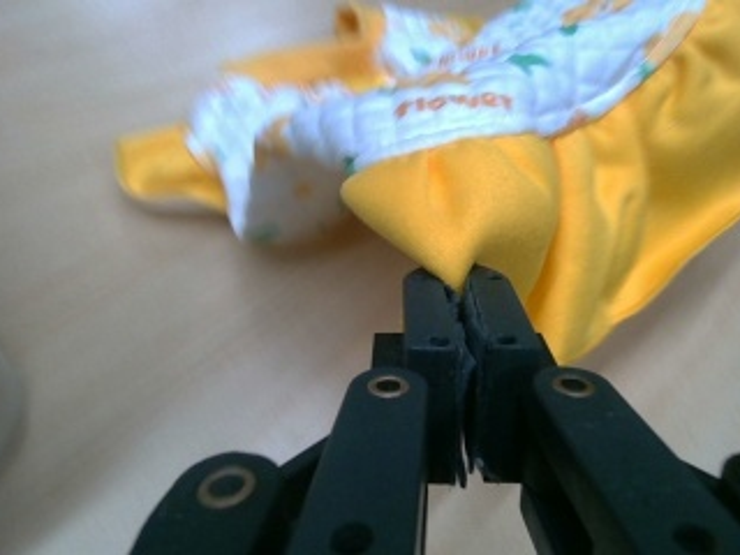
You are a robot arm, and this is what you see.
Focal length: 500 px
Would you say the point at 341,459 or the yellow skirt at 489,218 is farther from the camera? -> The yellow skirt at 489,218.
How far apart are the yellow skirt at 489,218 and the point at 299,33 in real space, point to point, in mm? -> 262 mm.
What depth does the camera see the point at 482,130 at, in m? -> 0.135 m.
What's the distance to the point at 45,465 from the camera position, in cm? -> 17.1 cm.
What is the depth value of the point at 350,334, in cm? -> 20.5 cm.
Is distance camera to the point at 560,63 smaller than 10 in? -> Yes.
